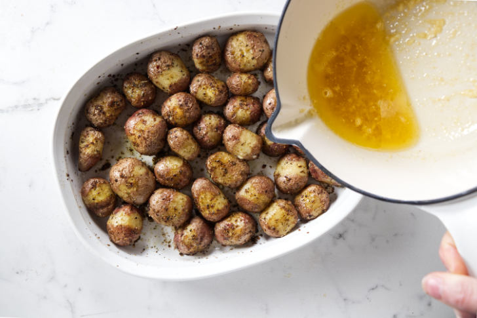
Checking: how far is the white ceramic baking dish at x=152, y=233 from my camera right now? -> about 608 mm
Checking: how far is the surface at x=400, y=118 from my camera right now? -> about 554 mm
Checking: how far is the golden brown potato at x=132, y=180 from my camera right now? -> about 580 mm
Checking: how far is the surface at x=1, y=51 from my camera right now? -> about 631 mm
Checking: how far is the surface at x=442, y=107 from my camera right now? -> about 550 mm
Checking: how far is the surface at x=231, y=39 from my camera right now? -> about 584 mm
